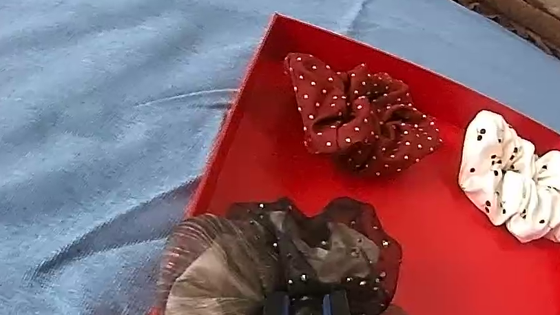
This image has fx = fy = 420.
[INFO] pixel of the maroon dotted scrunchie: <359, 118>
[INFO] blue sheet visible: True
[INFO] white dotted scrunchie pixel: <521, 177>
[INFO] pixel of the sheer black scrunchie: <284, 256>
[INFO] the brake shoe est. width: Not in the image
